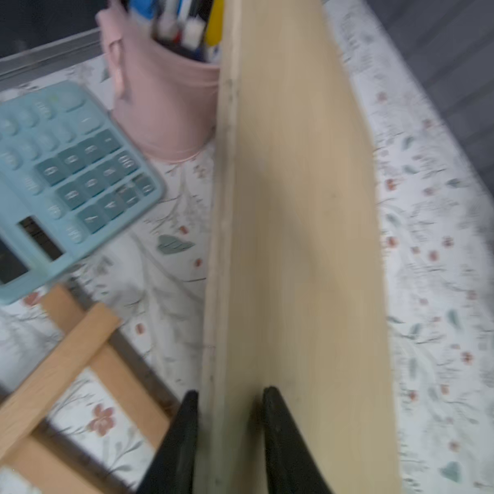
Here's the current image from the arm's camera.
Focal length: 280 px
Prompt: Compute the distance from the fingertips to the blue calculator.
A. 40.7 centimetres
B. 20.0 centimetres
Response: B. 20.0 centimetres

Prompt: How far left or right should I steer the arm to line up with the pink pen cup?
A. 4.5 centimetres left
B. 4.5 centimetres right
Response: A. 4.5 centimetres left

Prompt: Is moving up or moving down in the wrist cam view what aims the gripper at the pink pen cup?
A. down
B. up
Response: B. up

